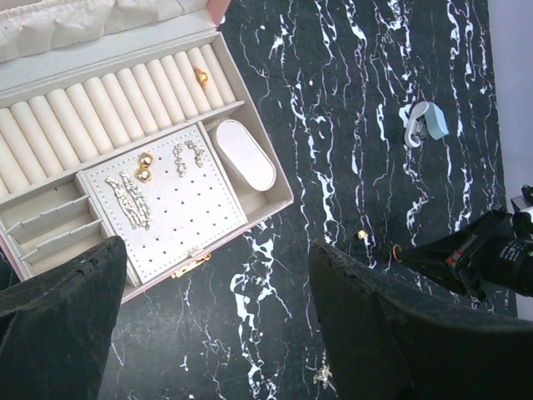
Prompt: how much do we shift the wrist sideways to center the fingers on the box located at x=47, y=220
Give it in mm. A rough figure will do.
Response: left 122 mm

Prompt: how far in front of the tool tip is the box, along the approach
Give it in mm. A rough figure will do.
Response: 73 mm

